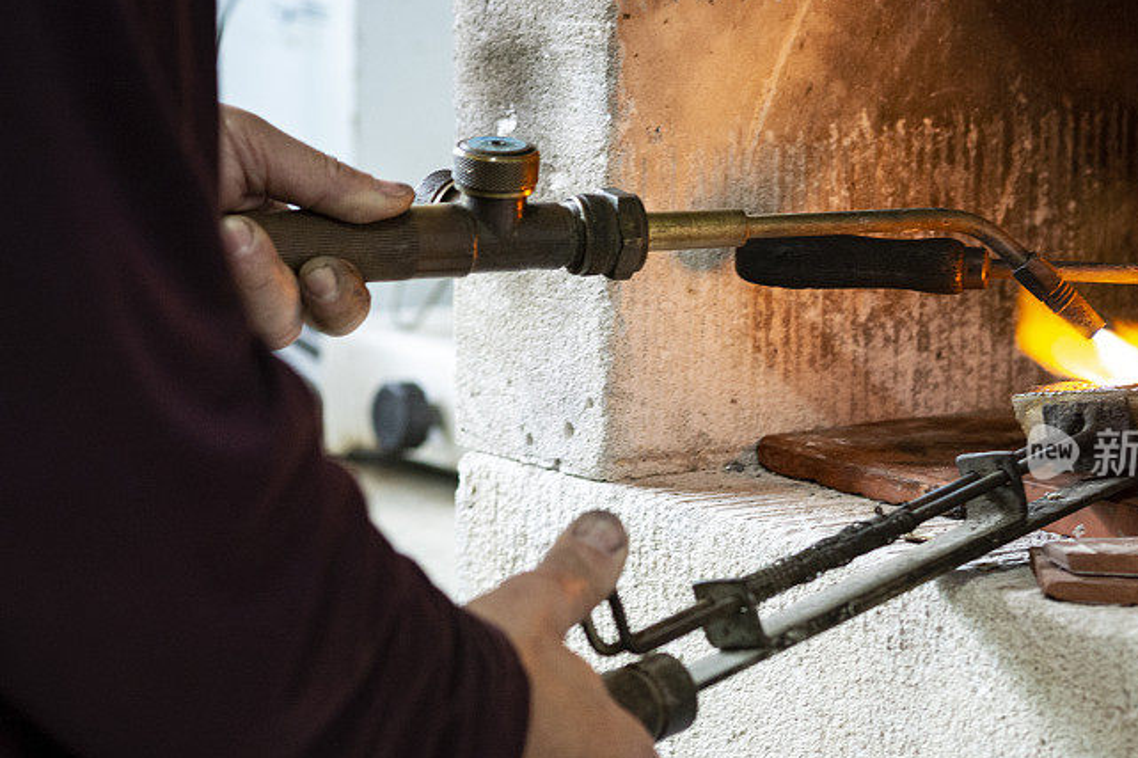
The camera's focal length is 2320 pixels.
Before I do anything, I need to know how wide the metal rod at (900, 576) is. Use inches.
0.5 inches
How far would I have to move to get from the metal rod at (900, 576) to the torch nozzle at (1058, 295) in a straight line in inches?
10.0 inches
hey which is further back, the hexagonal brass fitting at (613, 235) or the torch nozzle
The torch nozzle
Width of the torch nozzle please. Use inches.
0.6 inches
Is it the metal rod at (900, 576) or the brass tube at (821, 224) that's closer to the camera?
The metal rod
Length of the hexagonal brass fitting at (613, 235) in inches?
1.4 inches
